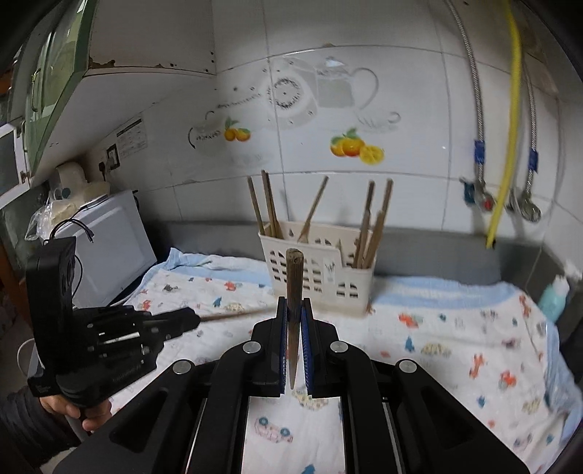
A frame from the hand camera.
I need to know which is nearer the camera, point column 274, row 131 or point column 320, row 98. Return JSON.
=> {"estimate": "point column 320, row 98"}
Please tell me whether point column 386, row 334 or point column 410, row 246 is farther from the camera. Return JSON.
=> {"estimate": "point column 410, row 246"}
Looking at this photo, what's the depth of point column 460, row 240, in m? Round it. Return JSON.
=> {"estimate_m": 0.36}
what is distance of point column 275, row 72 to the camera
(Unit: m) Round it. Return JSON.
=> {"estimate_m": 0.33}
What's the camera depth reading for point column 473, row 257, in m? Round it. Return JSON.
=> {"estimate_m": 0.36}
